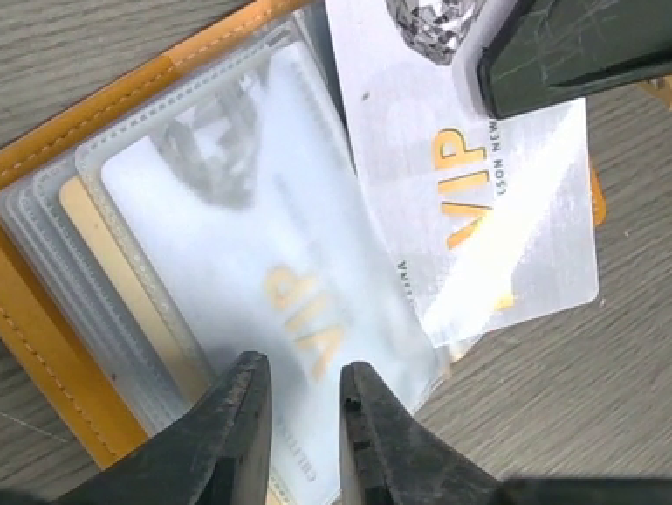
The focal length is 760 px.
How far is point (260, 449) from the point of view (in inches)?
5.00

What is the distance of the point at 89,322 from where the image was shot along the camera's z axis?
5.34 inches

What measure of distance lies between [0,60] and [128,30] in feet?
0.083

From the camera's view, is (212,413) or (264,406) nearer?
(212,413)

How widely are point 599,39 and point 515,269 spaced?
2.15 inches

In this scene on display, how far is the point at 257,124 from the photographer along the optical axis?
0.483 feet

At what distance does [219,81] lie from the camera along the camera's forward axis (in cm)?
14.2

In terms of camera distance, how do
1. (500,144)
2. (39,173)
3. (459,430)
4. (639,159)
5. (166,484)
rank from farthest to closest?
(639,159)
(459,430)
(500,144)
(39,173)
(166,484)

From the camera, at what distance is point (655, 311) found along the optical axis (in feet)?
0.853

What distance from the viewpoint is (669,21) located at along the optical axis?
15.7cm

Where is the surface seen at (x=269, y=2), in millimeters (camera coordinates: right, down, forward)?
(-14, -54, 164)

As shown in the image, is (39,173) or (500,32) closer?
(39,173)

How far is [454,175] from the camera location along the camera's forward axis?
170 millimetres

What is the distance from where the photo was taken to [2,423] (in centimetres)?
14.1

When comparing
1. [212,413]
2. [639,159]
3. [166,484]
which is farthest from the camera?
[639,159]

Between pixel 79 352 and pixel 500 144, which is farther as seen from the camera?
pixel 500 144

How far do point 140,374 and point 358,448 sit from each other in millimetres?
60

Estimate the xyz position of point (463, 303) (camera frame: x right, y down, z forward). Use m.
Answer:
(0.030, 0.012, 0.179)

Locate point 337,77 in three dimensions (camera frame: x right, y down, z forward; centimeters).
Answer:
(0.0, -3.7, 16.3)

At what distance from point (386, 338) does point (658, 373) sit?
0.461 feet

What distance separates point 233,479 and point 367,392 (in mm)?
35

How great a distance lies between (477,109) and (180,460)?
0.354ft

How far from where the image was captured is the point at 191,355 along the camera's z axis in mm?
142
